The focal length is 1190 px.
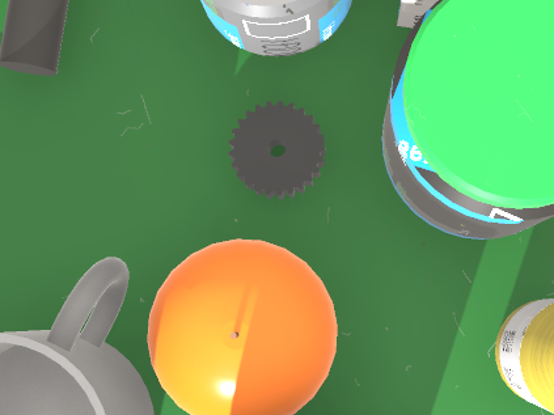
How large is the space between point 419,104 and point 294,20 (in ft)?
0.301

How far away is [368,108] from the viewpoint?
1.722 feet

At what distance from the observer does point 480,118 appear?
39.0 centimetres

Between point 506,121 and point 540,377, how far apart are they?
96 mm

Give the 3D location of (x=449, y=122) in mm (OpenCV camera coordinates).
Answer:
(57, -28, 390)

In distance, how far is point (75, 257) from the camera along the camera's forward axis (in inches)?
20.72

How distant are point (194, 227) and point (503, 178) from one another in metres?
0.177

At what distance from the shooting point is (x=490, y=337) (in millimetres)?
513

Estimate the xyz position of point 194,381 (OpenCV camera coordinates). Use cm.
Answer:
(-3.1, 6.6, 45.5)

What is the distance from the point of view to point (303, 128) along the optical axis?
50.8 centimetres

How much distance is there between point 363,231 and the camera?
0.520 metres

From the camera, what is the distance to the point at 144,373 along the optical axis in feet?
1.706

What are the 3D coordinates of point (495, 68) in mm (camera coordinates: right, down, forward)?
(73, -46, 391)

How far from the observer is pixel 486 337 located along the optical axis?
0.513 meters

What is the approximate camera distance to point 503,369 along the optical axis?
492mm

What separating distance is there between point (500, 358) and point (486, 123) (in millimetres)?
140
